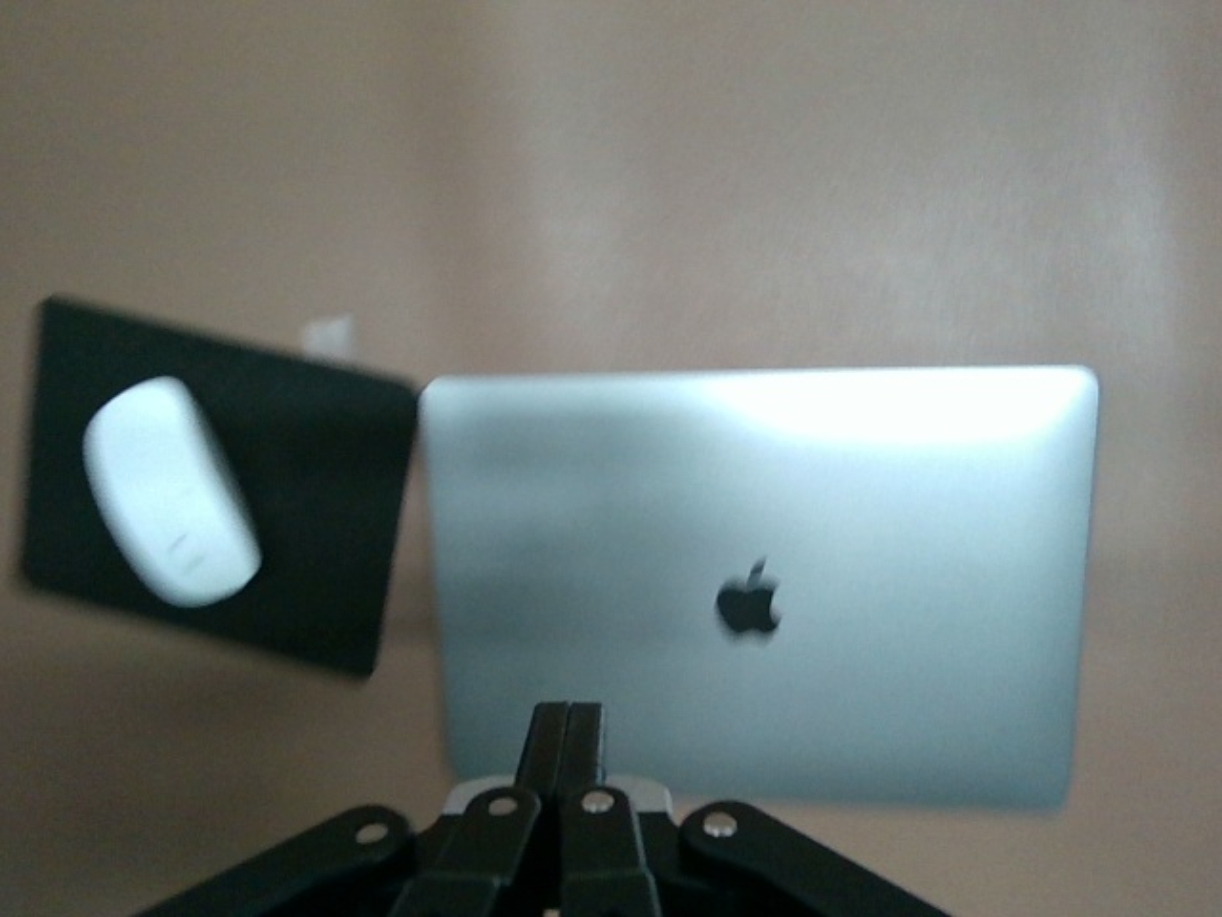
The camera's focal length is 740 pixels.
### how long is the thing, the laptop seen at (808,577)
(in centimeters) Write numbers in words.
thirty-one centimetres

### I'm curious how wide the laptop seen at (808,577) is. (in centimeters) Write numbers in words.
twenty-one centimetres

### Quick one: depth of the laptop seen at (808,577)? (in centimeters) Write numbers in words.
thirty-five centimetres

